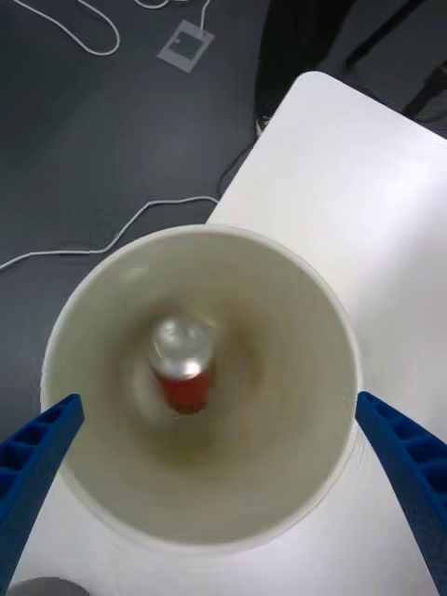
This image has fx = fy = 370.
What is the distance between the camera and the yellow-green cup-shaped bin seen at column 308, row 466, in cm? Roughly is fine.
around 26 cm

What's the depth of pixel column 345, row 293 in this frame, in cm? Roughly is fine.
around 52 cm

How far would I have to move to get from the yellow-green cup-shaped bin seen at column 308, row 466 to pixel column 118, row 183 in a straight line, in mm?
around 1337 mm

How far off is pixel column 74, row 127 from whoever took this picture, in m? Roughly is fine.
around 1.44 m

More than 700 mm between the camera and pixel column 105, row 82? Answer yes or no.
yes

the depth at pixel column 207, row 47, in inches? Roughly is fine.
around 64 in

